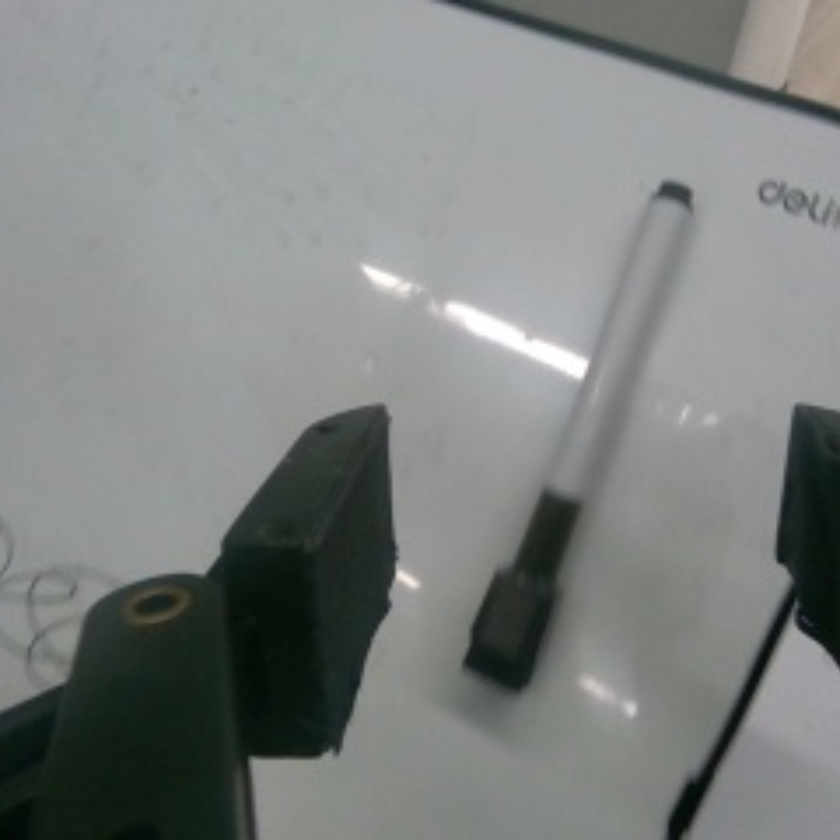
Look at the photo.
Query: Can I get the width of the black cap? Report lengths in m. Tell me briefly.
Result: The true width of the black cap is 0.015 m.
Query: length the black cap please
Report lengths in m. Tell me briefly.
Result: Based on the photo, the length of the black cap is estimated at 0.026 m.
